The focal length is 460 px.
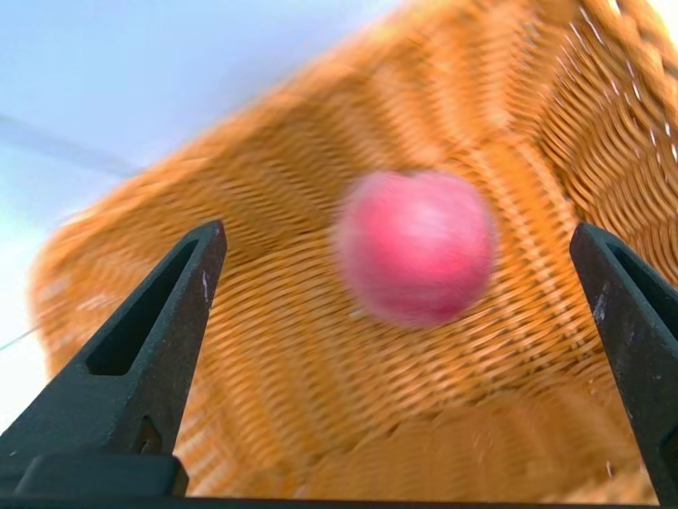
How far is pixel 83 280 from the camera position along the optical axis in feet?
0.80

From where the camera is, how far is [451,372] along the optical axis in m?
0.24

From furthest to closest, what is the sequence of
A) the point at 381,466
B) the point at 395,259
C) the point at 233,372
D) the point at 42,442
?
the point at 233,372 > the point at 381,466 > the point at 395,259 > the point at 42,442

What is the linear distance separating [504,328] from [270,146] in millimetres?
147

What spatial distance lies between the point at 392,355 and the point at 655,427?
6.82 inches

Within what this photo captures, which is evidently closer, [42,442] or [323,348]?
[42,442]

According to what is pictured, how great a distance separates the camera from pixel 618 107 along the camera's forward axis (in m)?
0.17

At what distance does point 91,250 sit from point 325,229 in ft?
0.41

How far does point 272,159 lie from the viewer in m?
0.22

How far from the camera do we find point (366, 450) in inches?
9.34

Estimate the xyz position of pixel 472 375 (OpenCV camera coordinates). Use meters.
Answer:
(0.069, 0.063, 0.235)

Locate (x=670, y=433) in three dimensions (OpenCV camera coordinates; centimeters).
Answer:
(5.7, 3.1, 7.6)

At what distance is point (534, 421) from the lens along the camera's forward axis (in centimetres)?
19.3

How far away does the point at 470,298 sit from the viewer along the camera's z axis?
0.657 feet

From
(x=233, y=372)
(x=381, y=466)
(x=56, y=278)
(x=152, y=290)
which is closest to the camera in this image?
(x=152, y=290)

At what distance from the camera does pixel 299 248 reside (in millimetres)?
277

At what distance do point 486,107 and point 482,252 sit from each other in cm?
8.2

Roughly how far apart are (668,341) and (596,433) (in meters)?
0.11

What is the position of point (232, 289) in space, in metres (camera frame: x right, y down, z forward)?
(-0.066, 0.022, 0.288)

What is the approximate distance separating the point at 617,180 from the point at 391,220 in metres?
0.10

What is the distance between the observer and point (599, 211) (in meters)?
0.21

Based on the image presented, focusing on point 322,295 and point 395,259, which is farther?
point 322,295
